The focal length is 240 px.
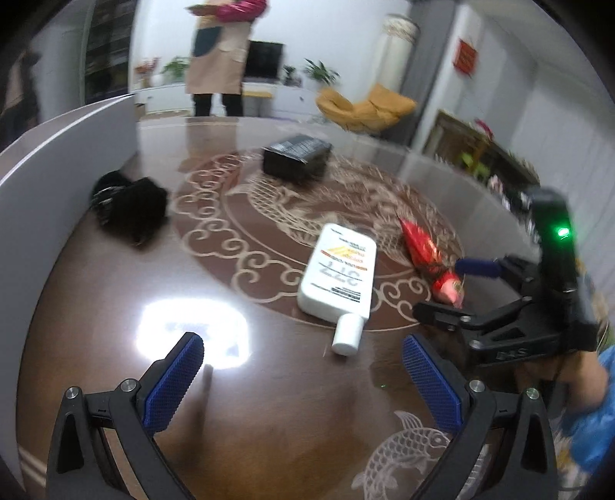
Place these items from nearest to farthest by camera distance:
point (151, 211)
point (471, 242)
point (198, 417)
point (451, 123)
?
point (198, 417)
point (151, 211)
point (471, 242)
point (451, 123)

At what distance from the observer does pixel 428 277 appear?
0.686ft

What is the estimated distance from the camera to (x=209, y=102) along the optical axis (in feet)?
3.77

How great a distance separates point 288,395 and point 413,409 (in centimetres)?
8.7

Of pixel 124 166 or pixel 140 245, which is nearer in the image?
pixel 140 245

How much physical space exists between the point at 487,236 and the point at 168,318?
0.49 meters

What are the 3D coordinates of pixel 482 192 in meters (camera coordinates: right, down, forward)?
(0.554, -0.222, 0.552)

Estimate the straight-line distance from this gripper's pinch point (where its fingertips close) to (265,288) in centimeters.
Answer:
5.4

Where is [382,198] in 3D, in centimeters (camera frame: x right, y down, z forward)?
(11.2, -9.3, 31.5)

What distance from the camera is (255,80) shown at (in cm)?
220.5

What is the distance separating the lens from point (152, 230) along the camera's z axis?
177 mm

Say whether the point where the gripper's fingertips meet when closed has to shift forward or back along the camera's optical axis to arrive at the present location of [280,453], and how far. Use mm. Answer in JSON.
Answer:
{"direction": "back", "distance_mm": 31}

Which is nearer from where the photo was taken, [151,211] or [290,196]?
[151,211]

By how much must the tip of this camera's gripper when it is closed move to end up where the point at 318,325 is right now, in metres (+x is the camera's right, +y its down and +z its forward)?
(0.011, 0.008, 0.031)

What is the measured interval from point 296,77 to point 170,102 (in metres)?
1.56

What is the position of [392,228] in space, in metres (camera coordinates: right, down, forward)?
(0.106, -0.042, 0.267)

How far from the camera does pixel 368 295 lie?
0.536 ft

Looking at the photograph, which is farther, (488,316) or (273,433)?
(488,316)

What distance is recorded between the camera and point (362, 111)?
1828 millimetres

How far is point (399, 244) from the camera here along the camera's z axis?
0.25m

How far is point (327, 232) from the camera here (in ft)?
0.65

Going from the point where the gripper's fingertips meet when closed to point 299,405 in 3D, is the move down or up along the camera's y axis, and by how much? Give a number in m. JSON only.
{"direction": "down", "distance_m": 0.048}

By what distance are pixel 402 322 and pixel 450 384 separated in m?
0.12

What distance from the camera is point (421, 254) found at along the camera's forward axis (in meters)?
0.21

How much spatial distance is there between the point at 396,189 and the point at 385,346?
0.926 feet

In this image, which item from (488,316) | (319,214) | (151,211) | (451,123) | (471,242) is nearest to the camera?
(488,316)
